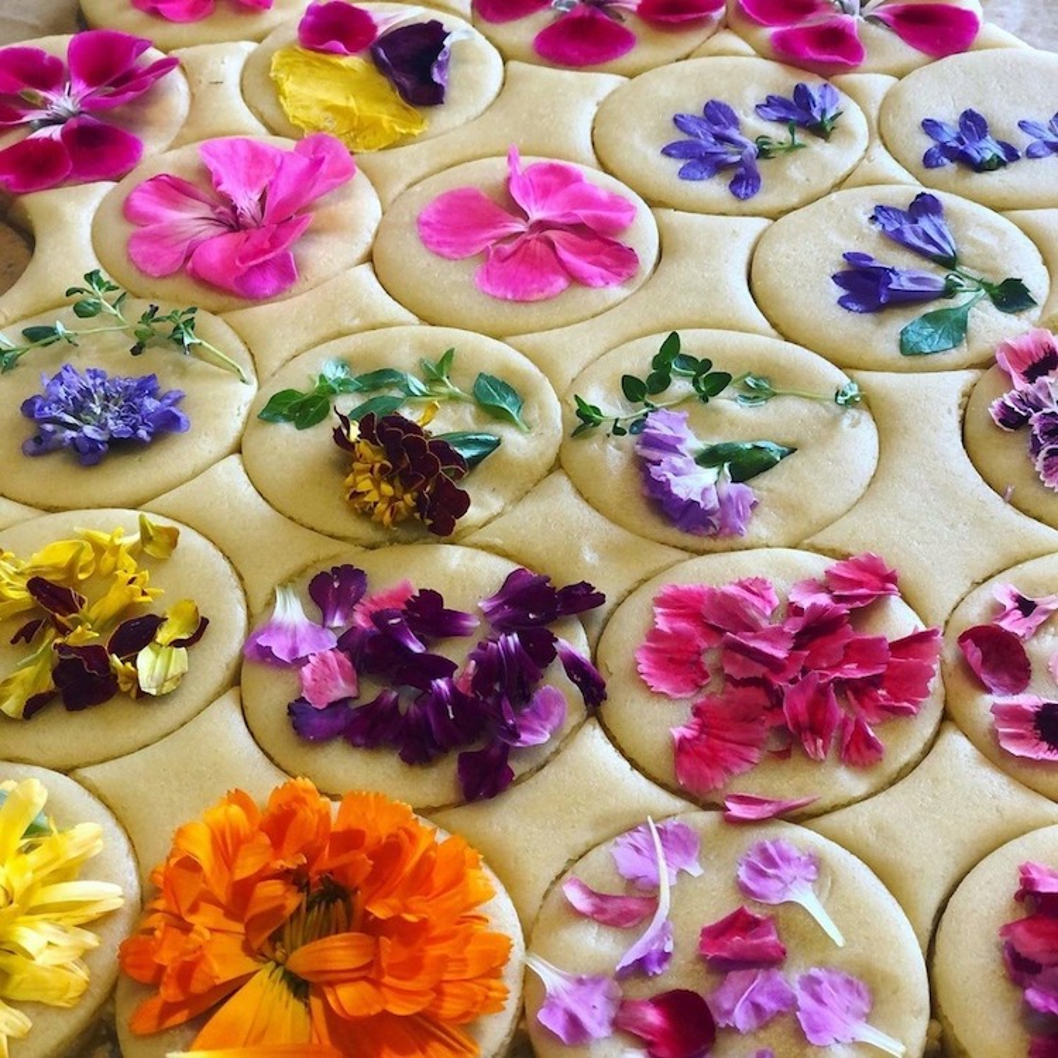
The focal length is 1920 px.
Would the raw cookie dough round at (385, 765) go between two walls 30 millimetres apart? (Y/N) N
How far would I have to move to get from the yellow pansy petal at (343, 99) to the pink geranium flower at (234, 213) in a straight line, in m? Around 0.049 metres
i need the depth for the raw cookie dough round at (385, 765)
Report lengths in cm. Around 33.8 centimetres
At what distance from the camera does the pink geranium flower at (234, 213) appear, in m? Around 0.415 metres
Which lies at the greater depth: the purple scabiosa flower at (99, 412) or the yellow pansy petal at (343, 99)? The yellow pansy petal
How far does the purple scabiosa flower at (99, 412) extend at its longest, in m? Around 0.030 metres
